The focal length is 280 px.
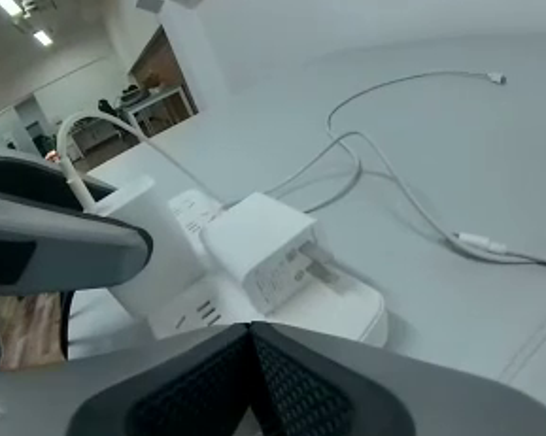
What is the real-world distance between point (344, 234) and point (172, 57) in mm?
3918

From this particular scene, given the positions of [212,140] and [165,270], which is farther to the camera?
[212,140]

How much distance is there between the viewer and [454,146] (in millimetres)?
233

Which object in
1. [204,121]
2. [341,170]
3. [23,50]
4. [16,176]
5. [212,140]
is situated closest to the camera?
[16,176]

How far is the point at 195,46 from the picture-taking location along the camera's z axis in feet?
6.81

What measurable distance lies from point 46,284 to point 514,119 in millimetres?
377

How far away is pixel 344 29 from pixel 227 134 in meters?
0.86

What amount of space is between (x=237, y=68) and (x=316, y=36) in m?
0.98

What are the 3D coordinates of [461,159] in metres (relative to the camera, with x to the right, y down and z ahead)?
(0.161, -0.046, 0.214)

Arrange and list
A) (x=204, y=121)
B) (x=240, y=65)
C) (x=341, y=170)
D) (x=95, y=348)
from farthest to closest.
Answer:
(x=240, y=65) > (x=204, y=121) > (x=341, y=170) > (x=95, y=348)

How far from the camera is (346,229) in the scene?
0.20 m

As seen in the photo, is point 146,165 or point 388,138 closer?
point 388,138

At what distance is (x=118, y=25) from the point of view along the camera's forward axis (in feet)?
13.31

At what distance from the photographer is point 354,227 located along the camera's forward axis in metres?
0.20

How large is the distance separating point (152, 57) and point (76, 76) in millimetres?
1916

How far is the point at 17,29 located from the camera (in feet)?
10.31

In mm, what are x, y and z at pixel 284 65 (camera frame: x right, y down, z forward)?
(70, -859, 1458)

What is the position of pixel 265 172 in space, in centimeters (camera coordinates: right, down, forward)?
(-0.9, -5.2, 32.1)

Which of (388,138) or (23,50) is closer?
(388,138)

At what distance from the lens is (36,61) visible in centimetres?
388.7

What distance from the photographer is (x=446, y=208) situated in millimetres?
180

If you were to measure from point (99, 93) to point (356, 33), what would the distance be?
18.075ft

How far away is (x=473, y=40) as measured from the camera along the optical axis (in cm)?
54.4
